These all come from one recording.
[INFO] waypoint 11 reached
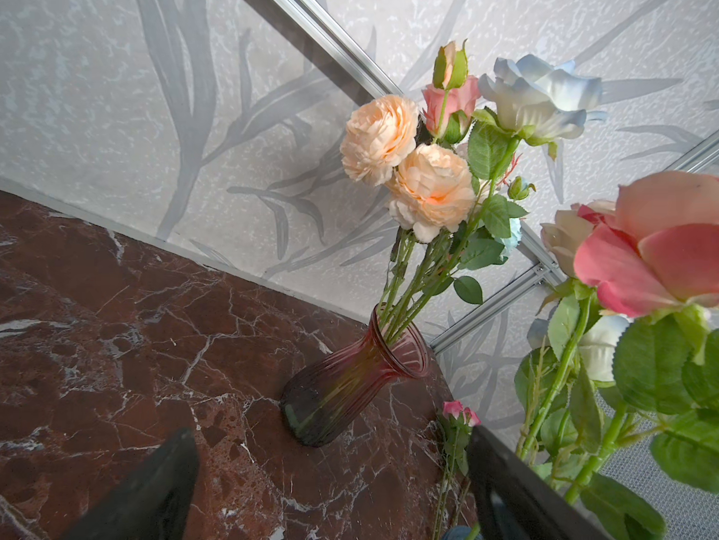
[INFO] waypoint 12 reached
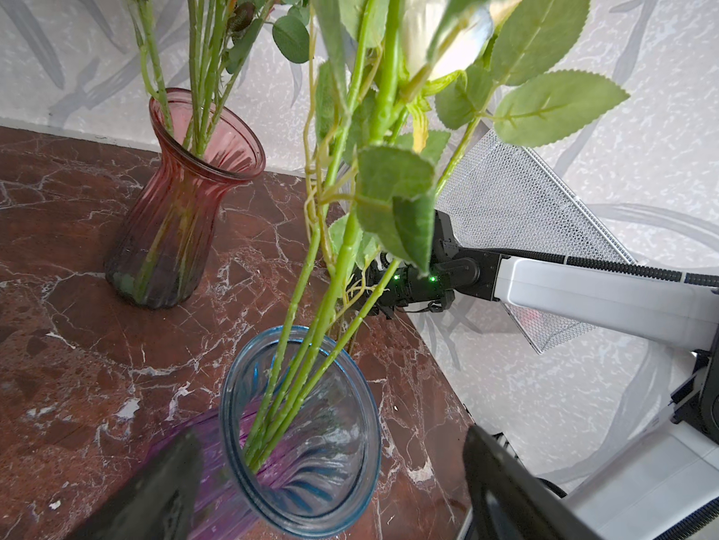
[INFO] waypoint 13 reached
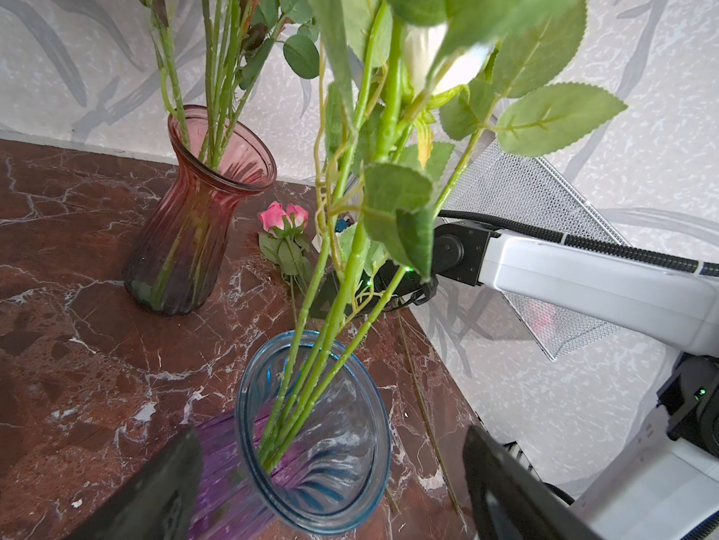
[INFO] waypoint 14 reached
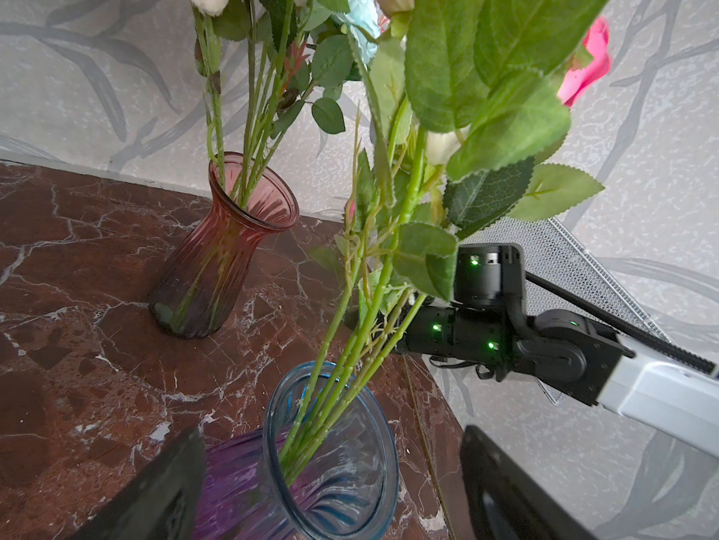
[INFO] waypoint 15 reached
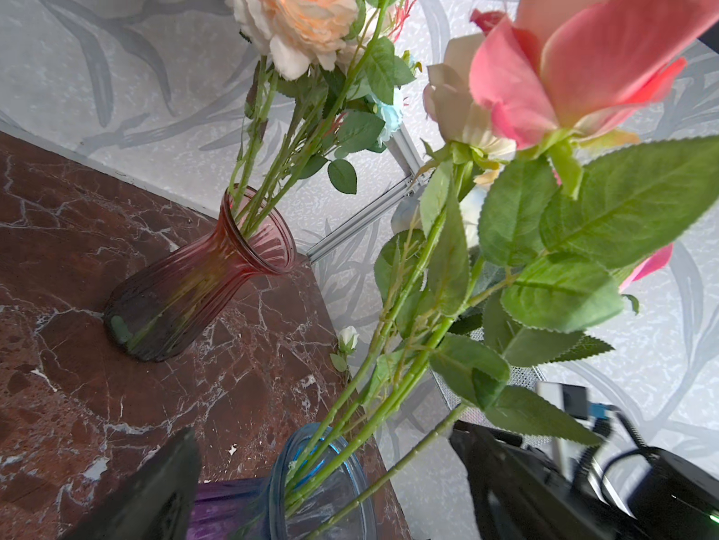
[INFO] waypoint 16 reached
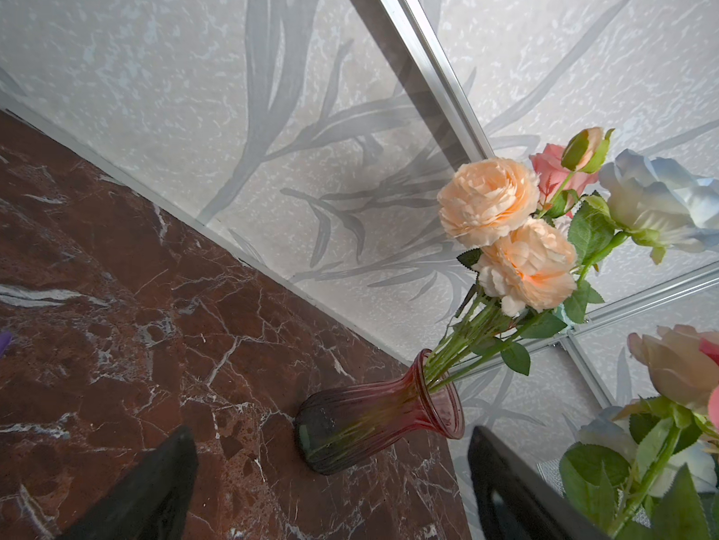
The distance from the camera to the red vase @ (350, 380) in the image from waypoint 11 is 0.402 m.
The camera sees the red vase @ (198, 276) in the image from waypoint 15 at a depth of 0.298 m.
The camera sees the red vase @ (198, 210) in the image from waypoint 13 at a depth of 0.283 m.
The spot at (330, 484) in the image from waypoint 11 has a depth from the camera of 0.439 m.
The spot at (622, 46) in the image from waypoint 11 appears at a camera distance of 0.520 m.
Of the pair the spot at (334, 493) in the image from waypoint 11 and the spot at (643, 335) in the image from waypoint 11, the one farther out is the spot at (334, 493) in the image from waypoint 11.
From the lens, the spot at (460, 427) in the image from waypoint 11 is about 0.704 m away.
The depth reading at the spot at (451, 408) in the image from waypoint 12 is 0.644 m.
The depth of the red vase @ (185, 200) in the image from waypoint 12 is 0.268 m.
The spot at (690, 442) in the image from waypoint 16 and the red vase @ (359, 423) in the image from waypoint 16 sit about 0.293 m from each other.
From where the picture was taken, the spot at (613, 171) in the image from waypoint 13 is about 0.579 m away.
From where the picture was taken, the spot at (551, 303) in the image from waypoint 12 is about 0.379 m away.
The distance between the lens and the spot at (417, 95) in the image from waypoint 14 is 0.121 m.
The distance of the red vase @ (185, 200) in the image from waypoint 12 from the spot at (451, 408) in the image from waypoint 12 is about 0.603 m.
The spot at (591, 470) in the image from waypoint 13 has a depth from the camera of 0.627 m.
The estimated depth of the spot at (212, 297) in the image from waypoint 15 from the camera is 0.312 m.
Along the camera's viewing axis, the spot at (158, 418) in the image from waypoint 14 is 0.313 m out.
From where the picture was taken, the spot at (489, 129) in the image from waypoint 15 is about 0.169 m away.
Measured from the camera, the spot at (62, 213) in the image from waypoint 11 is 0.391 m away.
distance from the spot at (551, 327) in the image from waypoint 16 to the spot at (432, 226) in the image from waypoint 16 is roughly 0.255 m
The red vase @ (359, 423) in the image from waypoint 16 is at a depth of 0.401 m.
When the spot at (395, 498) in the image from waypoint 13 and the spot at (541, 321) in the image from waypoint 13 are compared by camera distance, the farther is the spot at (541, 321) in the image from waypoint 13.
